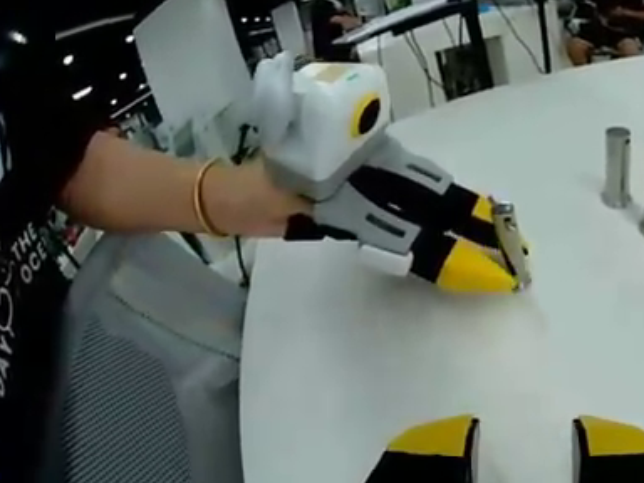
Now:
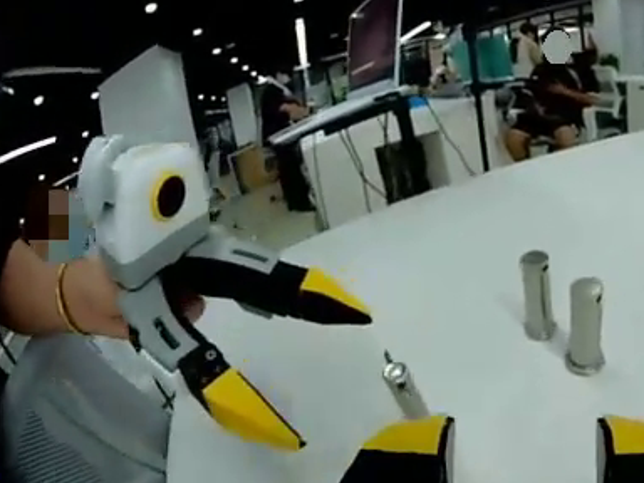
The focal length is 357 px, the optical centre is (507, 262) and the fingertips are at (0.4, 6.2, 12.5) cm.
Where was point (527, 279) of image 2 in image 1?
[610, 149]
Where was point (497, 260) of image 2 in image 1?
[573, 148]
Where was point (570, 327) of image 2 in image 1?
out of view
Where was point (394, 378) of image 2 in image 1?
[501, 213]
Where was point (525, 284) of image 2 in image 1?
[608, 154]
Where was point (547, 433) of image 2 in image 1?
[619, 293]
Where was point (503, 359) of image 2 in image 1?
[585, 221]
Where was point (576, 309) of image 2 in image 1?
out of view
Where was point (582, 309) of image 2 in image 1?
out of view
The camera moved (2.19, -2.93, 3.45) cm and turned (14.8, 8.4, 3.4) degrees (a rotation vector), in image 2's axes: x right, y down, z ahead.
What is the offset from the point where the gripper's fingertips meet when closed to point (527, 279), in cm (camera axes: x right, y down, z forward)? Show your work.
Same point in image 1: (610, 149)
Lens distortion: too large to triangulate
Depth ≈ 23.8 cm
Right of the camera = (x − centre x) × depth ÷ focal length = (527 − 507) × 23.8 ÷ 357 = 1.3 cm
Down from the camera = (y − centre y) × depth ÷ focal length = (279 − 262) × 23.8 ÷ 357 = 1.1 cm
From the fingertips = (right, down, depth) − fingertips = (1.3, 1.1, 23.8) − (0.4, 6.2, 12.5) = (0.9, -5.1, 11.3) cm
Between the fingers? no
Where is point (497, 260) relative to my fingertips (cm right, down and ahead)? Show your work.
Same point in image 1: (573, 148)
Lens distortion: too large to triangulate
Depth ≈ 36.5 cm
Right of the camera = (x − centre x) × depth ÷ focal length = (497 − 507) × 36.5 ÷ 357 = -1.0 cm
Down from the camera = (y − centre y) × depth ÷ focal length = (260 − 262) × 36.5 ÷ 357 = -0.2 cm
From the fingertips = (right, down, depth) − fingertips = (-1.0, -0.2, 36.5) − (0.4, 6.2, 12.5) = (-1.4, -6.4, 24.0) cm
Between the fingers? no
